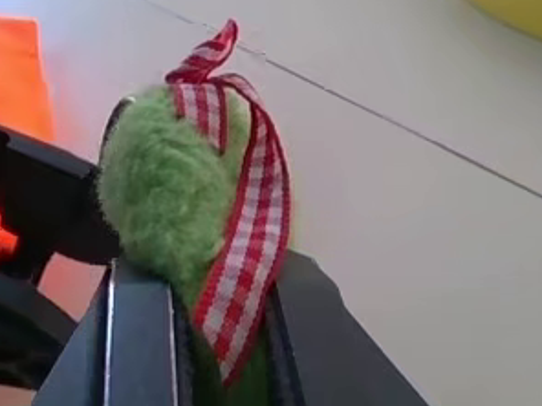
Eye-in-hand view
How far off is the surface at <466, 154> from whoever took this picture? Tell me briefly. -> 34.7 cm from the camera.
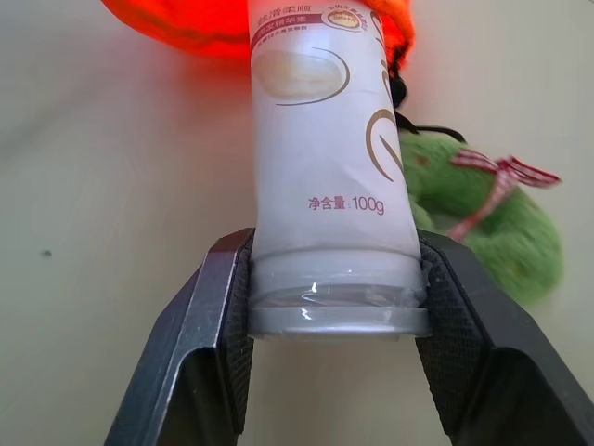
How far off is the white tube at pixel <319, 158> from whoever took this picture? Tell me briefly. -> 8.4 cm from the camera.
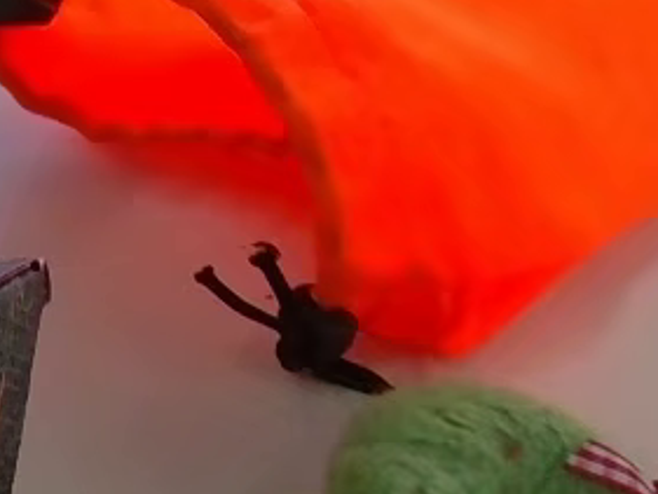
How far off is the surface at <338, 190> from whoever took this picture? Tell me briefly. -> 16.1 cm from the camera.
